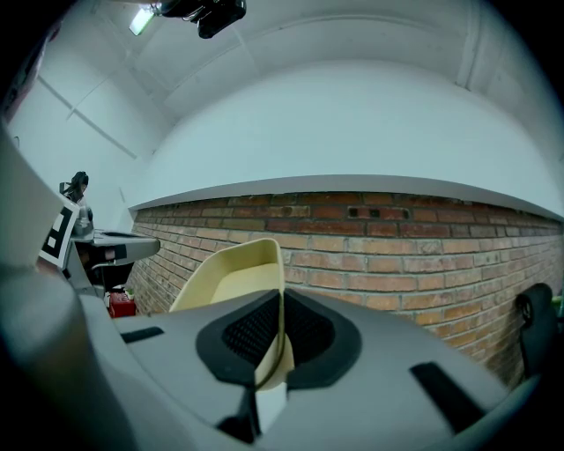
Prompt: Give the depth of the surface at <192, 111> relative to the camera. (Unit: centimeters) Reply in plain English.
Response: From where the picture was taken, the surface at <192, 111> is about 145.6 cm away.

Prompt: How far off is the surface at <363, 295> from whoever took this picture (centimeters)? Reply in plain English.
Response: From the viewpoint of this photo, the surface at <363, 295> is 32.7 cm away.

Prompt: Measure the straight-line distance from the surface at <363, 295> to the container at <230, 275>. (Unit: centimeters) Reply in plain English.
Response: The distance from the surface at <363, 295> to the container at <230, 275> is 37.4 cm.

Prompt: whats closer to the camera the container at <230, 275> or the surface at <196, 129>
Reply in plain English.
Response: Depth-wise, of the container at <230, 275> and the surface at <196, 129>, the nearer is the container at <230, 275>.

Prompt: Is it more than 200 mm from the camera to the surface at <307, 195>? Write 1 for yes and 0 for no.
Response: 1

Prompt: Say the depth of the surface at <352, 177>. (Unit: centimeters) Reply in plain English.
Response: The range from the camera to the surface at <352, 177> is 33.6 cm.

